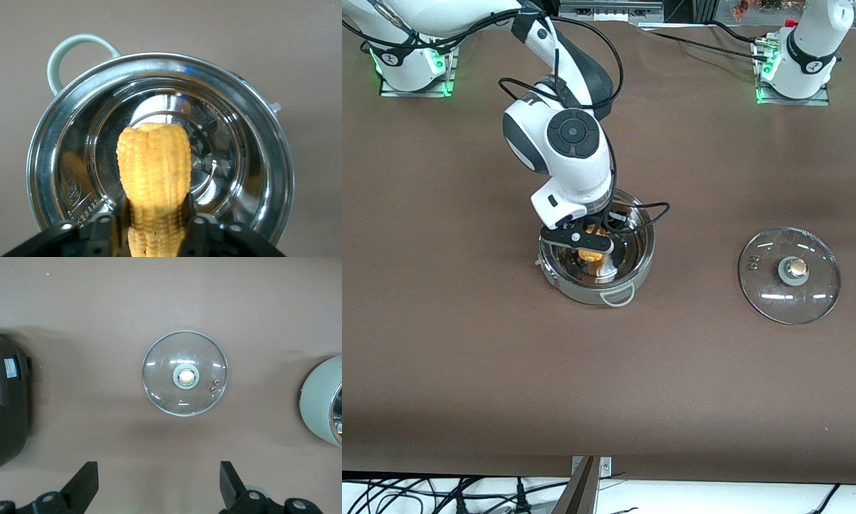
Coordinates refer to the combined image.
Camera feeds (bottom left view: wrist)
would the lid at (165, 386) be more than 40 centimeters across no
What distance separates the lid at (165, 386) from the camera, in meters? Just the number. 0.584
